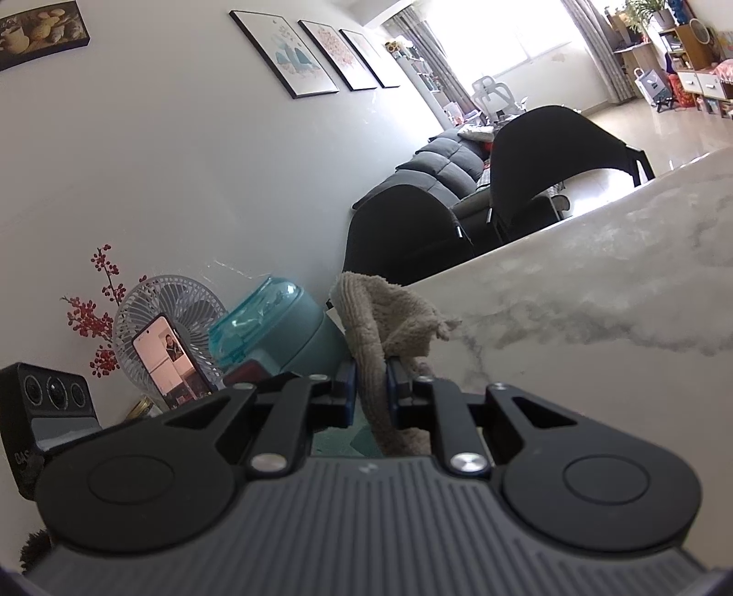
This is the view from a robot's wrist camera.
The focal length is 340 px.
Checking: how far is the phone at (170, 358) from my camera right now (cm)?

It's 33.0 cm away.

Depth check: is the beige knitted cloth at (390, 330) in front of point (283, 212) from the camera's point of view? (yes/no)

yes

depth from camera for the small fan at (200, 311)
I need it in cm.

It's about 42.0 cm away.

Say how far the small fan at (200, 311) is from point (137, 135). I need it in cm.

It comes to 70.7 cm.

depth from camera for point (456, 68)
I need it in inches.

That's 142.1 in.

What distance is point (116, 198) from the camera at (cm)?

Approximately 65.7 cm.

